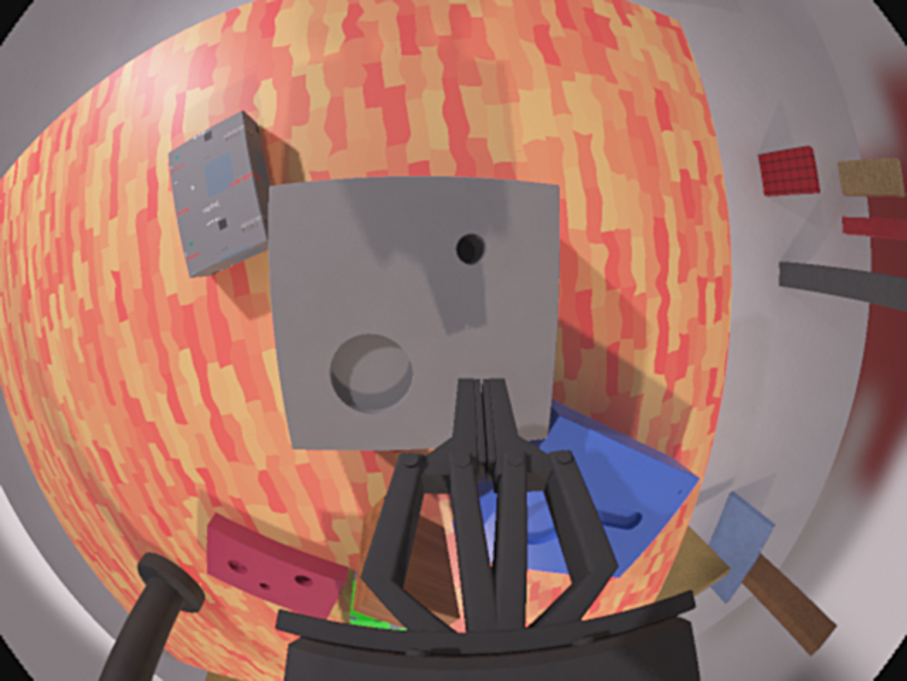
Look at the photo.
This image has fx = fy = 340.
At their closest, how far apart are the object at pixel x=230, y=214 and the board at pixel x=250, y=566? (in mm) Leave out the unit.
192
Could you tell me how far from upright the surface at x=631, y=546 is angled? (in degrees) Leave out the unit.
90
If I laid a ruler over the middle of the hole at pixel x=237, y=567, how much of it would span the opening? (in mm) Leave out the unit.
20
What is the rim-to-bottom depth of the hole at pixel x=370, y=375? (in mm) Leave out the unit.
5
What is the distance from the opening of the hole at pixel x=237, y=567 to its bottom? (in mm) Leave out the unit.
5
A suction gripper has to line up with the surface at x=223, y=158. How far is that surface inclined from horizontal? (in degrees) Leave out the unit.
0
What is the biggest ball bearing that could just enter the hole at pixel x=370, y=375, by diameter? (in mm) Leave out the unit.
36
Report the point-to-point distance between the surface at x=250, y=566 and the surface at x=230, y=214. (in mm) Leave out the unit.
269
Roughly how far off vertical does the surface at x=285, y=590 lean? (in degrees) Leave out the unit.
90
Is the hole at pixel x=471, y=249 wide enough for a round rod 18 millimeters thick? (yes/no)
No
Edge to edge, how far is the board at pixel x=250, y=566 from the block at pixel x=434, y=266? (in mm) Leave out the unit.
142
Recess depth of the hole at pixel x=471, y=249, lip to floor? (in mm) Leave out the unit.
26
